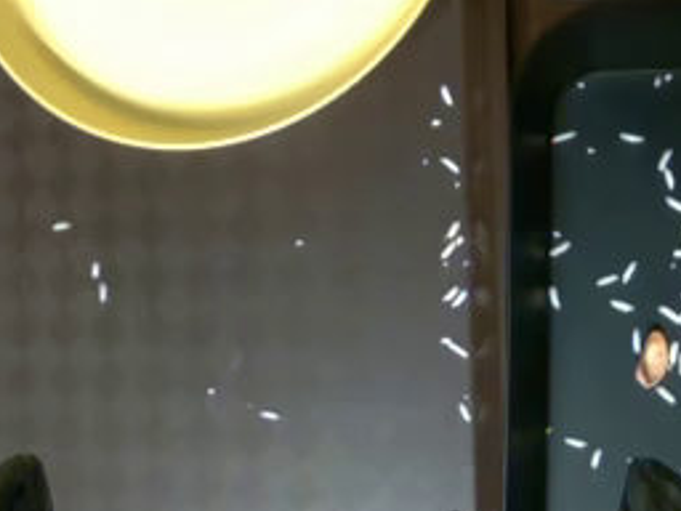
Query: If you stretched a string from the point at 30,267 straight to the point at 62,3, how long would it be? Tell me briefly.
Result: Best guess: 9.5 centimetres.
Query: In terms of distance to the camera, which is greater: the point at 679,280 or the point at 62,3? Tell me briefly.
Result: The point at 62,3 is the more distant one.
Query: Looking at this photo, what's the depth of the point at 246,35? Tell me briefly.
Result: The depth is 28.6 centimetres.
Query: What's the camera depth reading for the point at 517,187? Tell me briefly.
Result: The camera is 25.8 centimetres from the point at 517,187.
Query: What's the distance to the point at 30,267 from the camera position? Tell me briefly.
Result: 31.0 centimetres from the camera.
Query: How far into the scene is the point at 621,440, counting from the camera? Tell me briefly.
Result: Somewhere near 25.7 centimetres.
